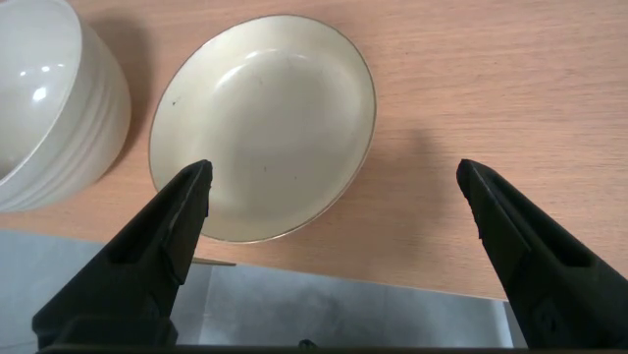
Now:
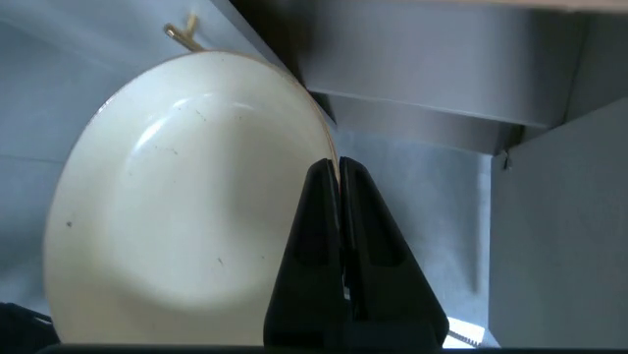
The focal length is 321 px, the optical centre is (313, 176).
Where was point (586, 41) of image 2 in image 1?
hidden
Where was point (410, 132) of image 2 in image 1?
hidden
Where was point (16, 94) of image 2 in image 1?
[8, 286]
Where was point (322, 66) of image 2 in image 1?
hidden
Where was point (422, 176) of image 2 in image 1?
[435, 298]
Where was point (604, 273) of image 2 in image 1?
out of view
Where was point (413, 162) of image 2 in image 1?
hidden
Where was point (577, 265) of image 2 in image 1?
out of view
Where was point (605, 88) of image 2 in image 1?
hidden
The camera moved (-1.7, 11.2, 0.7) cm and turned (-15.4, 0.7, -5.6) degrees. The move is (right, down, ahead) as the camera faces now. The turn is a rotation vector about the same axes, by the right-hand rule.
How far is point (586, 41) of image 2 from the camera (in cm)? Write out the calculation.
Match in image 1: hidden, so can't triangulate
Depth by eye ≈ 46.8 cm
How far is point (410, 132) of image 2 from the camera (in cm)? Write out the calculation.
Match in image 1: hidden, so can't triangulate
Depth by eye ≈ 76.7 cm
